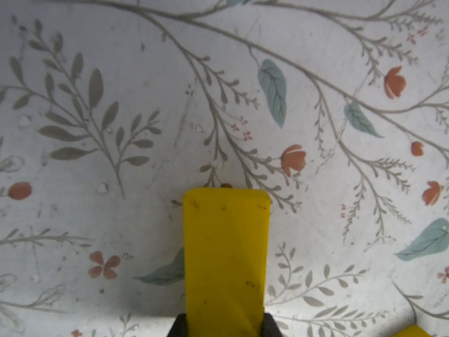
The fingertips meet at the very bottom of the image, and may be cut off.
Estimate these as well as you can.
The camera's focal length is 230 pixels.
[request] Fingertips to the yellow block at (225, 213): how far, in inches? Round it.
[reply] Distance is 2 in.
